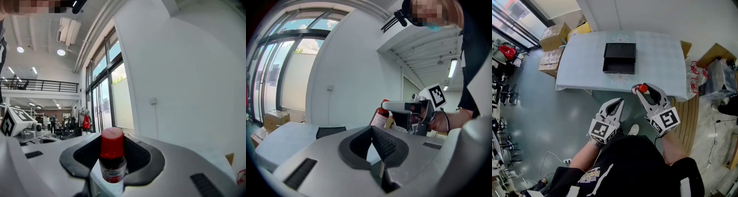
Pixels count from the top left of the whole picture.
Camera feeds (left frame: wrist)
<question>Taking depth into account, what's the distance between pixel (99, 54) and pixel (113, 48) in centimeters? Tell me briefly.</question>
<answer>Straight-line distance, pixel (99, 54) to pixel (113, 48): 139 centimetres.</answer>
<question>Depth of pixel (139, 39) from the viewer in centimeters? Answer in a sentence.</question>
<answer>Pixel (139, 39) sits 110 centimetres from the camera.</answer>
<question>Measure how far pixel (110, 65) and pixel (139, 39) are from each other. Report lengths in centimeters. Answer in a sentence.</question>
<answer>The estimated distance from pixel (139, 39) to pixel (110, 65) is 128 centimetres.</answer>
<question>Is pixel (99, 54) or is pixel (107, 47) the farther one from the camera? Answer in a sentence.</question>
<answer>Between pixel (99, 54) and pixel (107, 47), the more distant from the lens is pixel (99, 54).</answer>
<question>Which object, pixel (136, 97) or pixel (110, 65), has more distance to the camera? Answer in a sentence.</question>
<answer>Depth comparison of pixel (136, 97) and pixel (110, 65): the farther is pixel (110, 65).</answer>
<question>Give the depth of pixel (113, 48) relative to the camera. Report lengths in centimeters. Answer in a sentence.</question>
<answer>The scene depth at pixel (113, 48) is 240 centimetres.</answer>
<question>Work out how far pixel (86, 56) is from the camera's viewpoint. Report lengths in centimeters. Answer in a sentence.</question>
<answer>The estimated depth of pixel (86, 56) from the camera is 383 centimetres.</answer>
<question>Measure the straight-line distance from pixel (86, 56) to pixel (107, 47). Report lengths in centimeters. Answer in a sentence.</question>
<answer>The segment joining pixel (86, 56) and pixel (107, 47) has a length of 214 centimetres.</answer>
